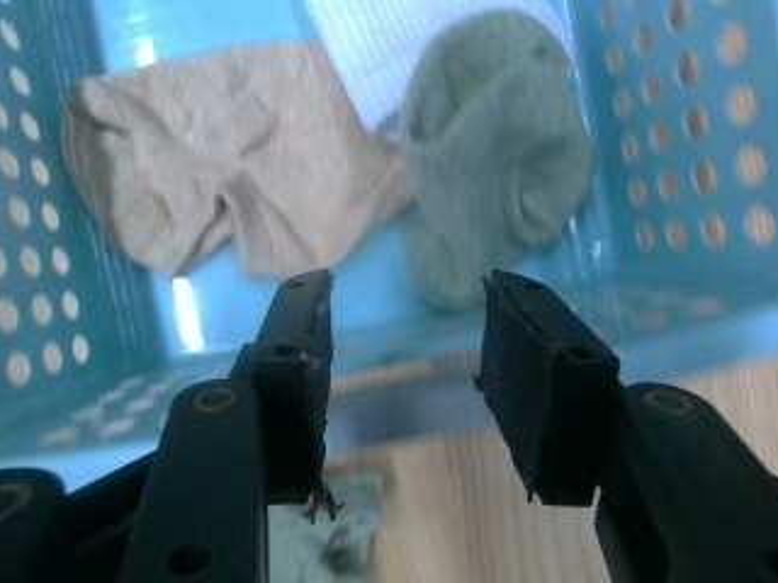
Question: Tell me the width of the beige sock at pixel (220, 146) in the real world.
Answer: 4.1in

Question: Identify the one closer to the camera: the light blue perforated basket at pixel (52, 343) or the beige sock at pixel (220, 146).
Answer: the light blue perforated basket

